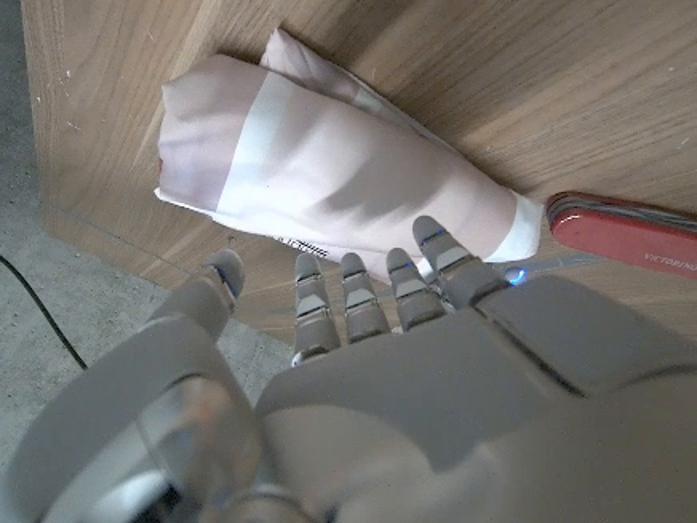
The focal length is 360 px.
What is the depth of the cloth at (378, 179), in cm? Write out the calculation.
Real span: about 27.4 cm
Edges: (163, 91), (536, 245)
Apparent span = sqrt((536 - 163)^2 + (245 - 91)^2) = 404 px
Depth = focal length * real span / apparent span = 360 * 27.4 / 404 = 24.4 cm
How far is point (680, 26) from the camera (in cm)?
16.6
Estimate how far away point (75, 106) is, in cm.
36.6
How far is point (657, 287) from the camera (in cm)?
33.2
